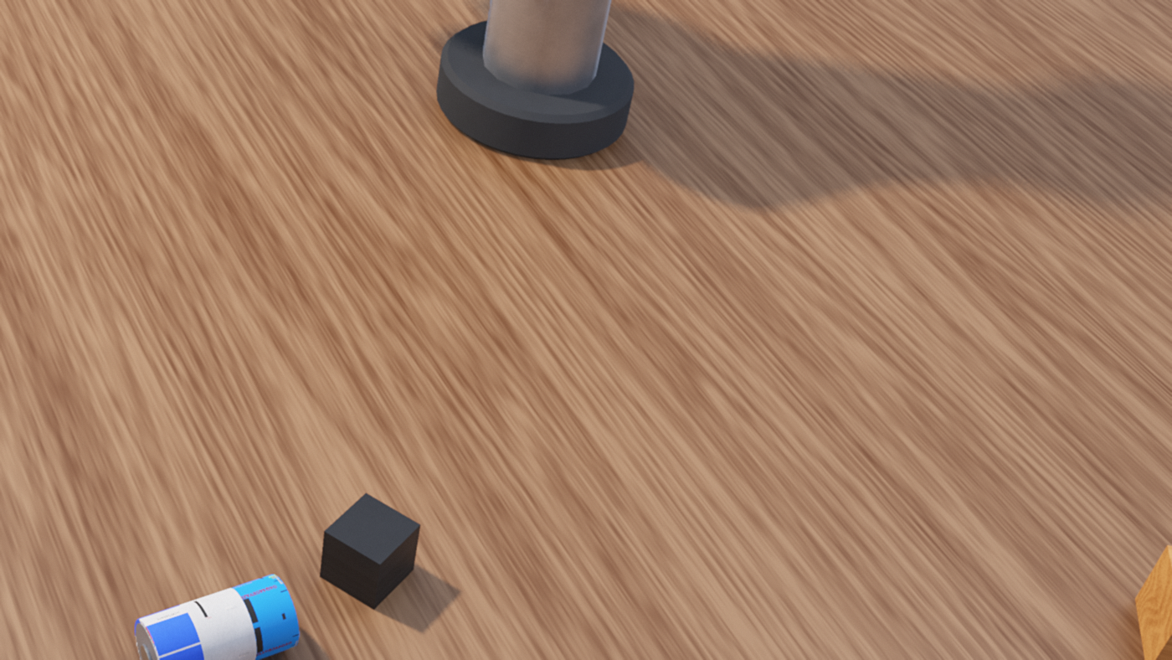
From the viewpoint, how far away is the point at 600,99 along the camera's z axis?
3.365 feet

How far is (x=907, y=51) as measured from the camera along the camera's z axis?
4.038 ft

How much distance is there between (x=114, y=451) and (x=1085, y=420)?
0.543 meters

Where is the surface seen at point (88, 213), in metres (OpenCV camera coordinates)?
(-0.286, -0.067, 0.897)

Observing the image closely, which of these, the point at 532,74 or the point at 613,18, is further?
the point at 613,18

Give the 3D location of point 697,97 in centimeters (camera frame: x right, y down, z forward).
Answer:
(8.0, -16.7, 111.9)

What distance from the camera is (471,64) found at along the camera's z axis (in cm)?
103.1

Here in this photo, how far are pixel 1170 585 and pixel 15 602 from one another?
541mm

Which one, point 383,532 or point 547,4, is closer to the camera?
point 383,532

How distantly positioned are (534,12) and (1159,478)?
46.6cm

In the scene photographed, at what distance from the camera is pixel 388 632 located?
705 millimetres

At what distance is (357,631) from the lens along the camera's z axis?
2.305ft

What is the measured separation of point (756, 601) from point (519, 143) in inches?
14.88

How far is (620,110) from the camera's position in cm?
103.0

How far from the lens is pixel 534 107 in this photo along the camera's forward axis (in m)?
1.003

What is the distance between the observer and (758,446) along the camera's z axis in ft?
2.769

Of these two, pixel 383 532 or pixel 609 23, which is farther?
pixel 609 23
